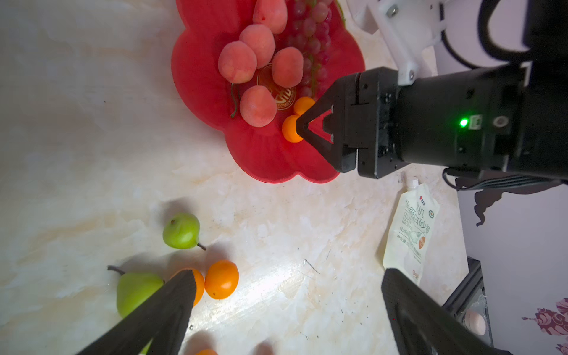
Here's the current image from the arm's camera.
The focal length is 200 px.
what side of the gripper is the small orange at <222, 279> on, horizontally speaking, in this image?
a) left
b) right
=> a) left
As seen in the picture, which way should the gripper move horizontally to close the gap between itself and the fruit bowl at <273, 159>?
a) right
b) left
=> b) left
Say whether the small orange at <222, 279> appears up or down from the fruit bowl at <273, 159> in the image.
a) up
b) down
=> b) down
